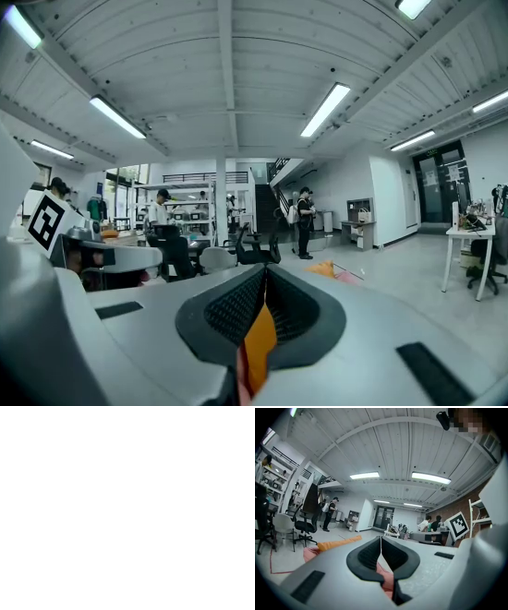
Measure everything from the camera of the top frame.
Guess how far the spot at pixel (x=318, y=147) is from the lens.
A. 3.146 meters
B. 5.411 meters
A
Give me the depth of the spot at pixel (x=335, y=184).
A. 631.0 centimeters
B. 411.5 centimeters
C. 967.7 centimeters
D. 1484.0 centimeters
B
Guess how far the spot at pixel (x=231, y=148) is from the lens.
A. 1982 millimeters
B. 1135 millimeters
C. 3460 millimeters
C
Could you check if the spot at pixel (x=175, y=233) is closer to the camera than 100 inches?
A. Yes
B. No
A
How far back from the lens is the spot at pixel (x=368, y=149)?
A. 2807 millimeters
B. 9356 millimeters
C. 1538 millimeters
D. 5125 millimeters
A
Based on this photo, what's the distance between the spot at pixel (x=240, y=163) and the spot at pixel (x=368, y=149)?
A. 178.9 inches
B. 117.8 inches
A
